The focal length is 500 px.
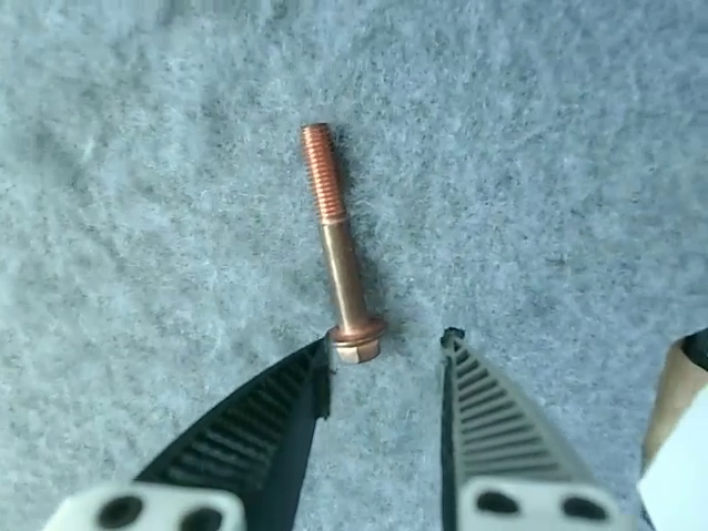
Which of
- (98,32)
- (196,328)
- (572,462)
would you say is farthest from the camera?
(196,328)

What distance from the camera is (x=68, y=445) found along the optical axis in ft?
0.724

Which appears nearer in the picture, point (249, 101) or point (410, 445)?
point (249, 101)

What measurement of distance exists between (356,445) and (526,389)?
6.7cm

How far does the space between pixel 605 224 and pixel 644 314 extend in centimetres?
3.2

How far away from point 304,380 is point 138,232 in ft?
0.320

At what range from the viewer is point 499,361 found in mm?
168

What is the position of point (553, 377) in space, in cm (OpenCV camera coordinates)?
(6.6, 3.7, 16.6)

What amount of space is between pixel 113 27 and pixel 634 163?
6.17 inches

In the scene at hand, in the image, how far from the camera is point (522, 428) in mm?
90

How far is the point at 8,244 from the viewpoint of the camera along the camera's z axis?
0.616 feet

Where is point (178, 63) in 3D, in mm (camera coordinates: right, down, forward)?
(-53, -61, 152)

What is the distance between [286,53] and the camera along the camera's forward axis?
145mm

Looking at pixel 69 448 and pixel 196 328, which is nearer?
pixel 196 328

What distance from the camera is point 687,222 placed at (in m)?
0.141

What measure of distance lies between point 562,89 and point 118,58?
131 mm

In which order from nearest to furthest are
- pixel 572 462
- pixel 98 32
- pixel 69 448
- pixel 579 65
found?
1. pixel 572 462
2. pixel 579 65
3. pixel 98 32
4. pixel 69 448

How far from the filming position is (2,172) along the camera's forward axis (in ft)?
0.581

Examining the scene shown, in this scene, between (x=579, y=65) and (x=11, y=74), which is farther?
(x=11, y=74)

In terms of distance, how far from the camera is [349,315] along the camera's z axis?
0.523 feet

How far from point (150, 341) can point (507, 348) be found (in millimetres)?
131

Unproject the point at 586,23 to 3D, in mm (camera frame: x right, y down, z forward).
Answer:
(60, -62, 129)

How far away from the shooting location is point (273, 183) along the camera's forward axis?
0.525 feet
